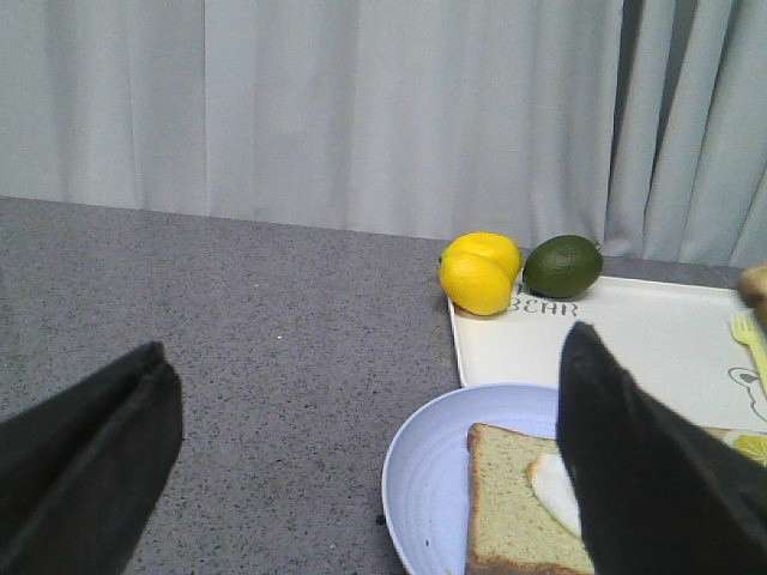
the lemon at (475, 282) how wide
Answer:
2.1 in
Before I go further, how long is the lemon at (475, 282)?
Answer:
3.0 in
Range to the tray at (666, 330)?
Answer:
24.4 in
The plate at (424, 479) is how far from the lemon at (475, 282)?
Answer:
9.2 in
